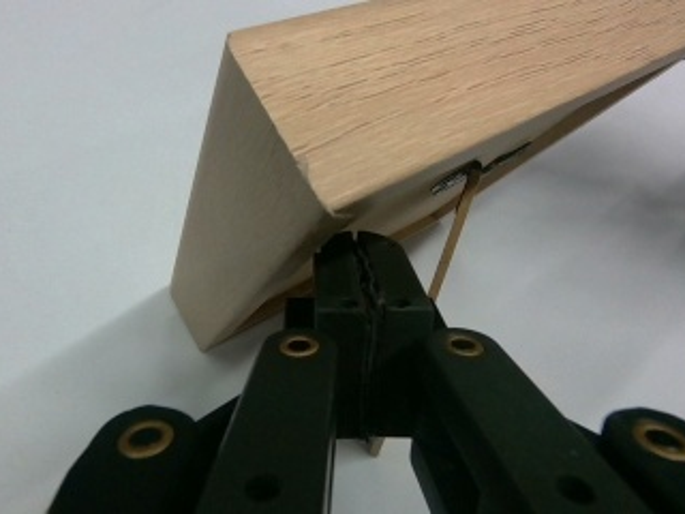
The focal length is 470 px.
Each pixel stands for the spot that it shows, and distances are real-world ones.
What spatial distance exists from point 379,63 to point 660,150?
0.272m

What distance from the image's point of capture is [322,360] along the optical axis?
6.9 cm

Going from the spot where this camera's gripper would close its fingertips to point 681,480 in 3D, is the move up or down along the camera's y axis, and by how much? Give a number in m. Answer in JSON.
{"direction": "down", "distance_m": 0.017}

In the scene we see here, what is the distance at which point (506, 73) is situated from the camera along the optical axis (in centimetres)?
8.2

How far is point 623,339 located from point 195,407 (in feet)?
0.540

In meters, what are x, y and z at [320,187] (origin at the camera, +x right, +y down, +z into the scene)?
(-0.003, -0.009, 0.063)

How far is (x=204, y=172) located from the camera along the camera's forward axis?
0.088 m

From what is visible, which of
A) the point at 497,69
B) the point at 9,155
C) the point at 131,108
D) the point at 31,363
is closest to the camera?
the point at 497,69

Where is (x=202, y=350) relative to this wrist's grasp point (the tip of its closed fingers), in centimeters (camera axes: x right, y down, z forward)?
(-5.0, 2.4, 4.3)

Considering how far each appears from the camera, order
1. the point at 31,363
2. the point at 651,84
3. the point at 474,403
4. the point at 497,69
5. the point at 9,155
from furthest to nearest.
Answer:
the point at 651,84
the point at 9,155
the point at 31,363
the point at 497,69
the point at 474,403

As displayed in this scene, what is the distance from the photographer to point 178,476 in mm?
53

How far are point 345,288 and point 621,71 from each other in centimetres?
7.5

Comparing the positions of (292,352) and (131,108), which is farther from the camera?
(131,108)

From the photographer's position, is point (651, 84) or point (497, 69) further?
point (651, 84)

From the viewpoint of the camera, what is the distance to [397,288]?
0.083 metres

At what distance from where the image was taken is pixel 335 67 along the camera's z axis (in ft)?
0.229

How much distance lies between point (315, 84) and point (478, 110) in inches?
1.07

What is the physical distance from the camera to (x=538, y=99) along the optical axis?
0.271ft

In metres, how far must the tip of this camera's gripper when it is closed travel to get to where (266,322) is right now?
0.063

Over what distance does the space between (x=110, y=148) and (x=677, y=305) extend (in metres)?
0.262

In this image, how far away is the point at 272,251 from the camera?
8.0cm

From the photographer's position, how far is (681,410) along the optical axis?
0.175 metres

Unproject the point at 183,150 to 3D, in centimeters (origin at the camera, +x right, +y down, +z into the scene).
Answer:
(-7.7, -5.1, 21.8)

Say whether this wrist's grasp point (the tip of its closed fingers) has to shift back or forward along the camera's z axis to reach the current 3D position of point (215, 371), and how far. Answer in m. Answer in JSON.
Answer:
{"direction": "forward", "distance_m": 0.040}

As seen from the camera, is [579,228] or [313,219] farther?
[579,228]

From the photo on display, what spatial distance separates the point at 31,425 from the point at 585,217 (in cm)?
24.3

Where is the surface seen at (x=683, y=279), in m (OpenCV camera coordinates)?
(0.152, 0.010, 0.216)
